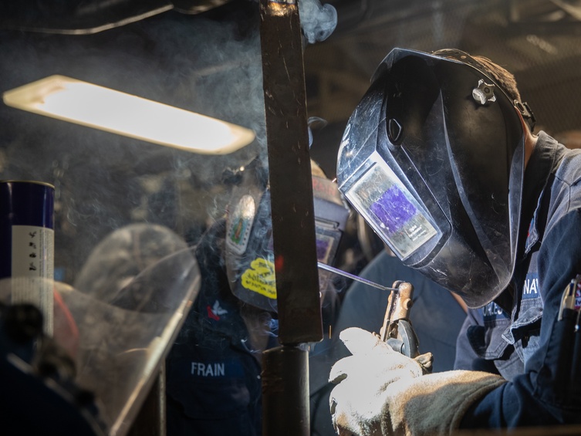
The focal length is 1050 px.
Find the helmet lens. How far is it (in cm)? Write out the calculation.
Location: (390, 207)
Edges: (360, 167), (420, 246)
Size in the image = sqrt((420 - 360)^2 + (246 - 167)^2) = 99 px
Real size ≈ 11.3 cm
Depth = focal length * real size / size in the image = 1050 * 11.3 / 99 = 119.8 cm
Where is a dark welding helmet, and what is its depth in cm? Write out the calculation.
Location: (439, 169)
Edges: (402, 49), (476, 305)
Size in the image = sqrt((476 - 402)^2 + (305 - 49)^2) = 266 px
Real size ≈ 29.9 cm
Depth = focal length * real size / size in the image = 1050 * 29.9 / 266 = 118.0 cm
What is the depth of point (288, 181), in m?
1.051
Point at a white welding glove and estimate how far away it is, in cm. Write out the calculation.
Location: (399, 398)
Edges: (329, 381), (465, 410)
Size in the image = sqrt((465 - 329)^2 + (410 - 381)^2) = 139 px
Real size ≈ 14.3 cm
Depth = focal length * real size / size in the image = 1050 * 14.3 / 139 = 108.0 cm
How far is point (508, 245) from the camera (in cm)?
116.0
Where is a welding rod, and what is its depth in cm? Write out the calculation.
Location: (354, 277)
Edges: (317, 263), (397, 290)
Size in the image = sqrt((397 - 317)^2 + (290 - 263)^2) = 84 px
Real size ≈ 11.3 cm
Depth = focal length * real size / size in the image = 1050 * 11.3 / 84 = 141.2 cm
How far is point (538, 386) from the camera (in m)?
0.983
